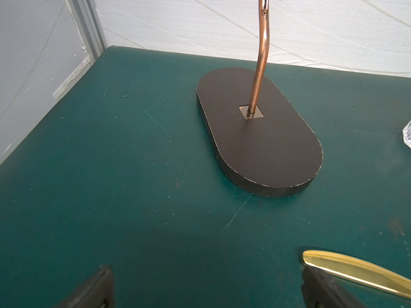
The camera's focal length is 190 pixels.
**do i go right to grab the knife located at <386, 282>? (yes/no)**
yes

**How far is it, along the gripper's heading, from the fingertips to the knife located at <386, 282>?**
The knife located at <386, 282> is 1.5 in ahead.

